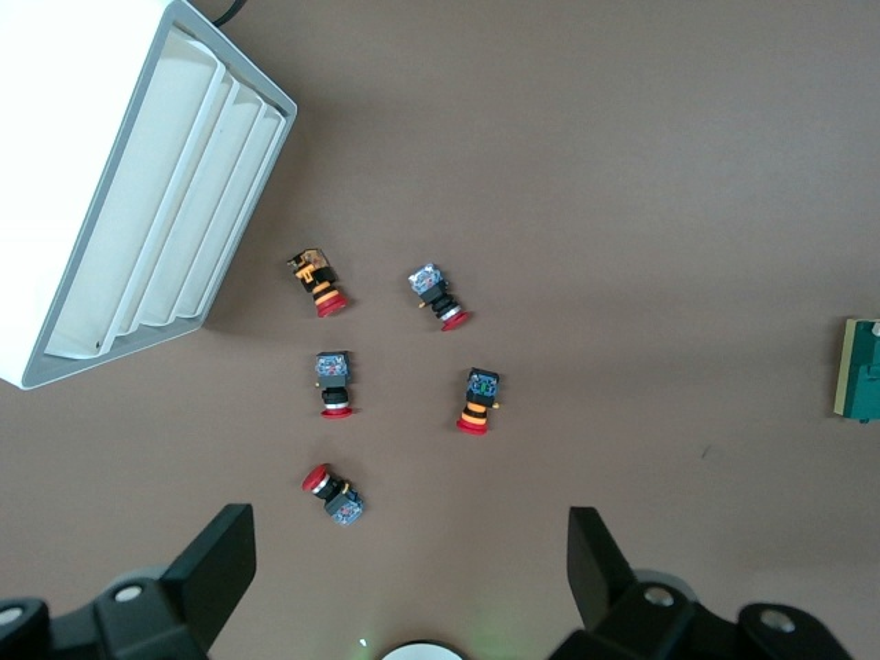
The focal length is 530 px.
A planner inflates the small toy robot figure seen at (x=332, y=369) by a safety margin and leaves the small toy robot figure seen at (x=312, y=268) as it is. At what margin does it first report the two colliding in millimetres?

43 millimeters

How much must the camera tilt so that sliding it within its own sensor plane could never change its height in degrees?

10°

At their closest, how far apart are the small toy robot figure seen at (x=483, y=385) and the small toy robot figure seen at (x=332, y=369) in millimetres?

129 millimeters

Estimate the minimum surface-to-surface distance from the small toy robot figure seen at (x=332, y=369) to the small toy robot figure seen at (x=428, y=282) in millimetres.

110 millimeters

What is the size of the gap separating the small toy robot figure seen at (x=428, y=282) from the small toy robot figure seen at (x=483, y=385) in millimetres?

54 millimeters

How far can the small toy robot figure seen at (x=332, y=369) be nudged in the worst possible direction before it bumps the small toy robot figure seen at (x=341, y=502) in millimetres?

67 millimeters

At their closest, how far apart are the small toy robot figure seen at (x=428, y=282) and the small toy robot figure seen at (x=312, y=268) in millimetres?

75 millimeters

